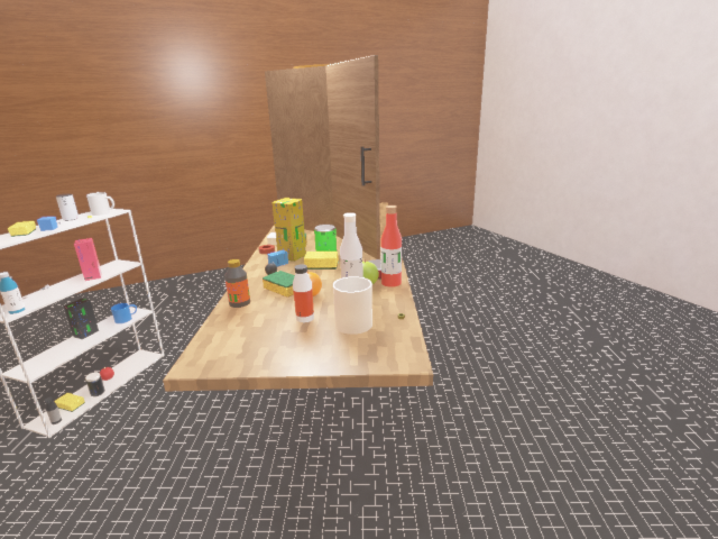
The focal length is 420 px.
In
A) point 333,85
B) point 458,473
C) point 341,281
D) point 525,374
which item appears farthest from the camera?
point 525,374

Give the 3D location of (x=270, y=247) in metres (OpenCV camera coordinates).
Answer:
(-0.322, -0.080, 1.528)

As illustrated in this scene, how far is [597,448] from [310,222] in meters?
1.55

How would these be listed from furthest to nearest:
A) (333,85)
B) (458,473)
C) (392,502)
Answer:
1. (458,473)
2. (392,502)
3. (333,85)

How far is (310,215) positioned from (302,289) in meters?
0.81

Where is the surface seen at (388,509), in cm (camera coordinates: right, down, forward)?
(11.0, 88.3, 154.0)

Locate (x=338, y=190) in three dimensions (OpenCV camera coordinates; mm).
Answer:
(-79, -302, 1596)

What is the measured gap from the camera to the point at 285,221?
1.40 m

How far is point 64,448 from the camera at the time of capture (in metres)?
1.86

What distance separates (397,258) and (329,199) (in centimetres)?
59.6

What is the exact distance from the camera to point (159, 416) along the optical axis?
6.704ft

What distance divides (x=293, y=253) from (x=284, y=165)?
50.1cm

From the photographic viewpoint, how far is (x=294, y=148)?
66.49 inches

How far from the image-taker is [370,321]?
99.2cm

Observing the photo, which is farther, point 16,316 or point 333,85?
point 16,316

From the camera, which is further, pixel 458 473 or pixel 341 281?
pixel 458 473

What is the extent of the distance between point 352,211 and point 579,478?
136.6 centimetres

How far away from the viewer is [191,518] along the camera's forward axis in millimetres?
1529

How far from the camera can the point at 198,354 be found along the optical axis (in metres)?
0.91

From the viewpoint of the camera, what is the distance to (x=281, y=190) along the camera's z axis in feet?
5.91

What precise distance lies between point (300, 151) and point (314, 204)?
221 millimetres

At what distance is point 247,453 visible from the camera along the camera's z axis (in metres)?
1.81
